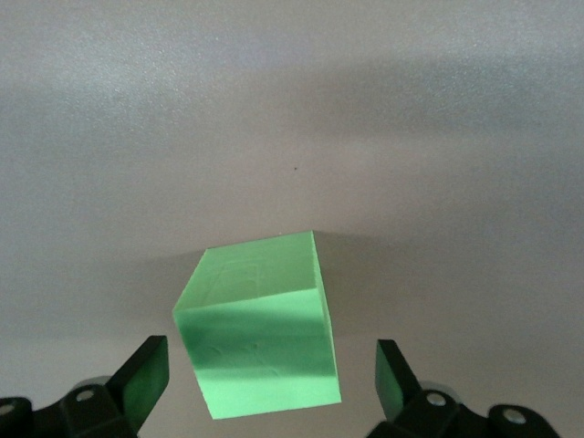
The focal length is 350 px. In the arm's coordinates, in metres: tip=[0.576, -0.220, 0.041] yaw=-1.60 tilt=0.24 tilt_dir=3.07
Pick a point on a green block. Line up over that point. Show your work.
Green block: pixel (252, 318)
Going straight down, the gripper lands at: (272, 356)
Gap right in the image: about -0.007 m
Gap up in the image: about 0.029 m
Image right, in the arm's axes = (cos(yaw), sin(yaw)) = (cos(-1.60), sin(-1.60)) = (-0.029, -1.000)
Image up, in the arm's axes = (-sin(yaw), cos(yaw)) = (1.000, -0.029)
Move = gap right * image right + gap up * image up = -0.007 * (-0.029, -1.000) + 0.029 * (1.000, -0.029) = (0.029, 0.006) m
Goal = tip + move = (0.576, -0.220) + (0.029, 0.006) = (0.605, -0.214) m
Length of the move = sqrt(0.029^2 + 0.006^2) = 0.030 m
Lined up to begin with (within 0.02 m)? 0.030 >= 0.02, so no
